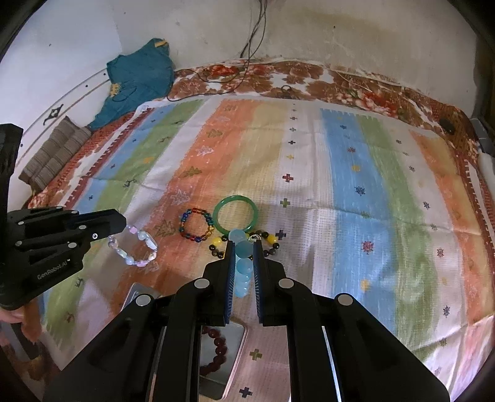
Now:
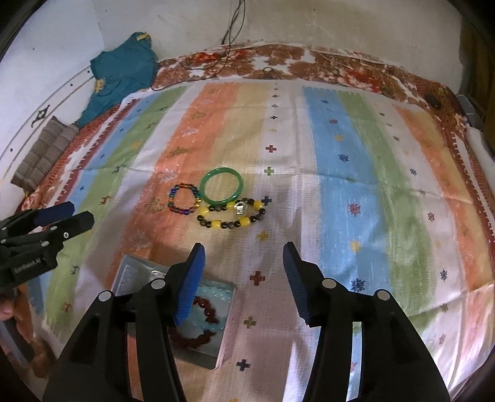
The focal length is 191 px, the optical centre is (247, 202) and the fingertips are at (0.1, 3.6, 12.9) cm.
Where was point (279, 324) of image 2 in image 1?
[283, 359]
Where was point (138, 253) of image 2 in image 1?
[146, 277]
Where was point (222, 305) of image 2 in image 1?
[231, 337]
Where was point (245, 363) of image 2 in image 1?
[248, 391]
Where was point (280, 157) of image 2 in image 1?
[297, 188]
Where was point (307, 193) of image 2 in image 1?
[321, 229]
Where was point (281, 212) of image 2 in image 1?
[294, 249]
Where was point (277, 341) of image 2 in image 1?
[281, 374]
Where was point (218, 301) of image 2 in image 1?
[228, 332]
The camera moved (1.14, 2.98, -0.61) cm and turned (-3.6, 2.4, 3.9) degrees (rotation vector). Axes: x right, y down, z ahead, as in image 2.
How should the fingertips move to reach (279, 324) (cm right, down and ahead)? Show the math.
Match in image 1: (283, 359)
Lens distortion: too large to triangulate
Estimated depth ~ 18.3 cm
Right of the camera ~ 3.7 cm
Down from the camera ~ 14.0 cm
Offset = (right, down, depth) - fingertips = (3.7, 14.0, 18.3) - (0.1, 3.6, 12.9) = (3.6, 10.4, 5.4) cm
Between the fingers? no
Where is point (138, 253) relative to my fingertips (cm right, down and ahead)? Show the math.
Match in image 1: (146, 277)
Lens distortion: too large to triangulate
Estimated depth ~ 25.3 cm
Right of the camera ~ -16.8 cm
Down from the camera ~ 8.0 cm
Offset = (right, down, depth) - fingertips = (-16.8, 8.0, 25.3) - (0.1, 3.6, 12.9) = (-16.9, 4.4, 12.4) cm
Between the fingers? no
